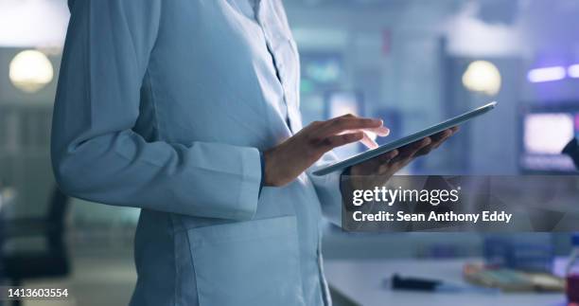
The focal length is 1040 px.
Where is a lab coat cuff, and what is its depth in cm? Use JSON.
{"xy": [250, 184], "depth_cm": 134.8}
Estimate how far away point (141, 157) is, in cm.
131.2
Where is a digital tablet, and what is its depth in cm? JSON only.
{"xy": [406, 139], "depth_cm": 128.8}
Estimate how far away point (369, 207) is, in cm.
141.8
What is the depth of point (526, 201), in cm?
144.3
